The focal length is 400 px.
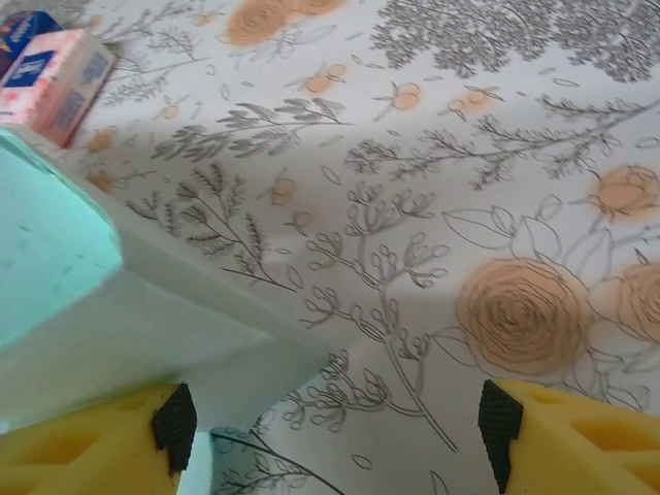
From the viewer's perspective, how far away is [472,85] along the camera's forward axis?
0.171m

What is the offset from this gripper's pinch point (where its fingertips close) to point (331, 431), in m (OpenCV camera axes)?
(-0.002, 0.025, 0.038)

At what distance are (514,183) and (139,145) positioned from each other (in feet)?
0.635

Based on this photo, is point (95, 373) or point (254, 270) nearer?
point (95, 373)

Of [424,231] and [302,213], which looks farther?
[302,213]

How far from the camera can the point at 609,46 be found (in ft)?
0.519

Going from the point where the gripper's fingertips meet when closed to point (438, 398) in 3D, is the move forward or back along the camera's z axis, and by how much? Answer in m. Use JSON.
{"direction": "forward", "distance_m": 0.033}

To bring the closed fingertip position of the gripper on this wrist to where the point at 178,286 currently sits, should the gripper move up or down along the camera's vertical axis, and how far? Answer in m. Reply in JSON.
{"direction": "up", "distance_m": 0.029}

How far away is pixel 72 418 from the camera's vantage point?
0.239 feet

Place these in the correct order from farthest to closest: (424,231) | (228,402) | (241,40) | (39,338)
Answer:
(241,40), (424,231), (228,402), (39,338)

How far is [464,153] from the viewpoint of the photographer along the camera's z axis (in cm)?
15.9

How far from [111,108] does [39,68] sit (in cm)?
4.4

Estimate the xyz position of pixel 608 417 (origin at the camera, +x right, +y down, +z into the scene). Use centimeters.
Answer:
(4.9, 3.0, 7.0)

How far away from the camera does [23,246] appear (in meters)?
0.078

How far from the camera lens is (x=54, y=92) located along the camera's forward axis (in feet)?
0.764

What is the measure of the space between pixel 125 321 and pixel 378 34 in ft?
0.618

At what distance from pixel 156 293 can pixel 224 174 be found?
136 millimetres

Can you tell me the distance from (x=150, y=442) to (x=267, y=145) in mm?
147

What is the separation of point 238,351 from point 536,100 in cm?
14.7

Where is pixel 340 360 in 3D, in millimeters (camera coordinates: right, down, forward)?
(3, 39, 140)

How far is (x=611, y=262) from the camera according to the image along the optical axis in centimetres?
12.6

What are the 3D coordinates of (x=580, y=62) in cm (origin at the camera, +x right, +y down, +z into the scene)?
(9.9, -7.4, 16.0)

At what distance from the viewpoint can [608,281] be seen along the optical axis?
0.408ft

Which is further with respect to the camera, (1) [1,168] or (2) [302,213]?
(2) [302,213]

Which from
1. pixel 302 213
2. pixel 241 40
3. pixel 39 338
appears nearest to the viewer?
pixel 39 338

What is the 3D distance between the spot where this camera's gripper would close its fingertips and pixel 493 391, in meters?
0.035

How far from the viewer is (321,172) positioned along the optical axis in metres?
0.177
